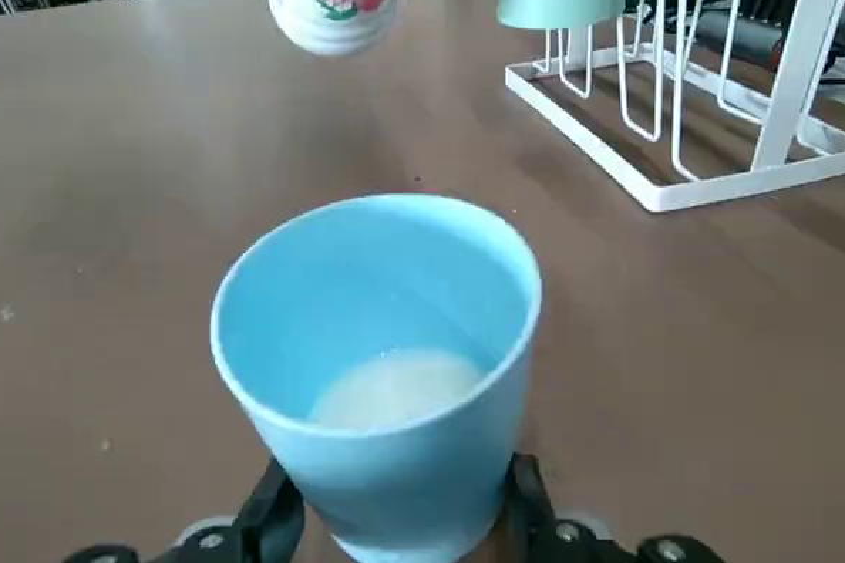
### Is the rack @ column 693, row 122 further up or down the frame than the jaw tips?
up

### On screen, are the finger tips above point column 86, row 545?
yes

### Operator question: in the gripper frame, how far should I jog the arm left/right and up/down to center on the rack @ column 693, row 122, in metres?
right: 0.179 m and up: 0.135 m

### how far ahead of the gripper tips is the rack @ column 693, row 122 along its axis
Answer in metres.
0.229 m

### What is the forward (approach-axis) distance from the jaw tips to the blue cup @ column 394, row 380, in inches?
0.3 in

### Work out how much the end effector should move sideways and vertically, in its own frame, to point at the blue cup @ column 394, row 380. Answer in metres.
left: 0.004 m and up: 0.025 m

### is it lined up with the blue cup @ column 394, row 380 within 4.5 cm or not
yes

